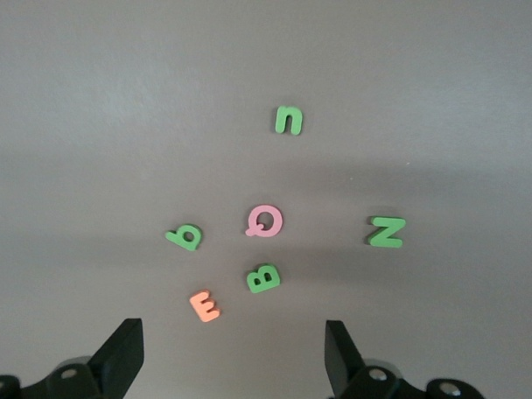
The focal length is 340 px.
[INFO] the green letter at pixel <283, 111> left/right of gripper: right
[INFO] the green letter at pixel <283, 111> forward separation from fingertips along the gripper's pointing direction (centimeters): 15.8
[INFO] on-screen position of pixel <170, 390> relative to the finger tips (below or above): below
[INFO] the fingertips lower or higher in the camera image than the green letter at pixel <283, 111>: lower
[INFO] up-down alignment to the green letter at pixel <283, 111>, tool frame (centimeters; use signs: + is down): -14.2
